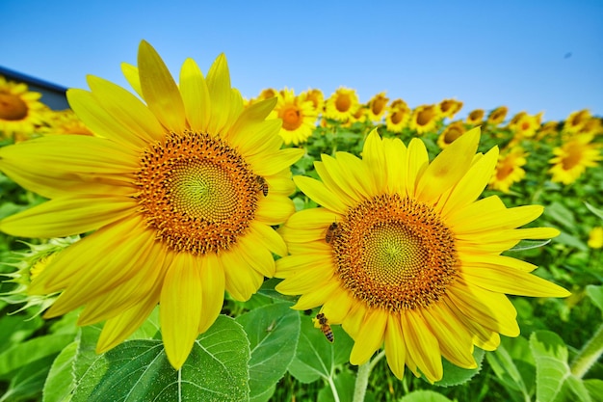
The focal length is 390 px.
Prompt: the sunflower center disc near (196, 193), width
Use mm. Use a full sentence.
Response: The sunflower center disc near (196, 193) measures 61 mm across.

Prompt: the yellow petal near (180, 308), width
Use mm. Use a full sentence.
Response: The yellow petal near (180, 308) measures 18 mm across.

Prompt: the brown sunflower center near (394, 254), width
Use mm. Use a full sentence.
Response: The brown sunflower center near (394, 254) measures 60 mm across.

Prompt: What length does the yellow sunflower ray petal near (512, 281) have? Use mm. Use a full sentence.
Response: Taking its longest dimension, the yellow sunflower ray petal near (512, 281) measures about 53 mm.

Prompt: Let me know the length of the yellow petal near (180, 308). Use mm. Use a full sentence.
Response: The object referred to as the yellow petal near (180, 308) is roughly 50 mm long.

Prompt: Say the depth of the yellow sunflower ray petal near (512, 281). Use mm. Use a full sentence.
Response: The yellow sunflower ray petal near (512, 281) appears at a camera distance of 184 mm.

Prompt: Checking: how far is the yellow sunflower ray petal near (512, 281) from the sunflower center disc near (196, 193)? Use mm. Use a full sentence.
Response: From the yellow sunflower ray petal near (512, 281) to the sunflower center disc near (196, 193) it is 157 mm.

